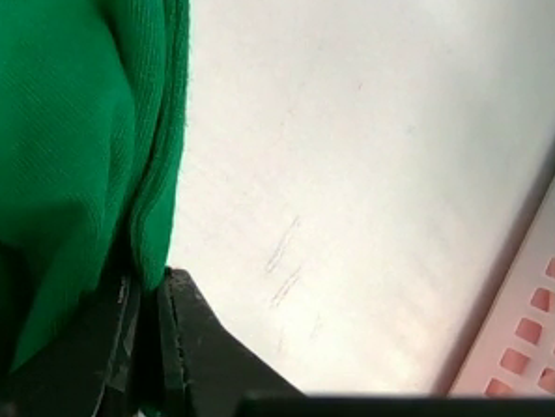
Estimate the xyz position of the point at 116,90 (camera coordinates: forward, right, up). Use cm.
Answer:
(12.7, -2.8, 2.1)

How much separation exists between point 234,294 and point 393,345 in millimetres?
75

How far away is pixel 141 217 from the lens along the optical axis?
0.138 metres

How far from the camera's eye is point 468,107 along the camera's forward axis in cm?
22.2

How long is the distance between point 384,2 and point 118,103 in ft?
0.272

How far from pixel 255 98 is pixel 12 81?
60mm

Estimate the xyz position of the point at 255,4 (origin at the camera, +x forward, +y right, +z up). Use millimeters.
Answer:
(154, -5, 43)

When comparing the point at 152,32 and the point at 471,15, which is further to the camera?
the point at 471,15

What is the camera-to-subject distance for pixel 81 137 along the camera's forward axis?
0.122 m

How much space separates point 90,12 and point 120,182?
3.1 cm

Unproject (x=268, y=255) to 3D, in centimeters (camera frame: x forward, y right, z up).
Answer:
(18.2, -0.3, -1.1)

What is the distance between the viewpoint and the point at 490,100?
9.03 inches

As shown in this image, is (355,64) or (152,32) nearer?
(152,32)

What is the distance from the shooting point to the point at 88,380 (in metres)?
0.086

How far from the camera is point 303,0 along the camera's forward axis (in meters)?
0.164

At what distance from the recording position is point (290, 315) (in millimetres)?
196

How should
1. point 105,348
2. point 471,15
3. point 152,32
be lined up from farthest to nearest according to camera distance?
point 471,15
point 152,32
point 105,348

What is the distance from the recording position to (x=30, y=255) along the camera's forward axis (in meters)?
0.128

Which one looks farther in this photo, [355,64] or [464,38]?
[464,38]

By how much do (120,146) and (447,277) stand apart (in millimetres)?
144

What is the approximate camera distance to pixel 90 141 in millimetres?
122

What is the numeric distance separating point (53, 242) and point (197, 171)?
0.041 m

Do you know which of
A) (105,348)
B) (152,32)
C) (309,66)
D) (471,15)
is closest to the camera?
(105,348)
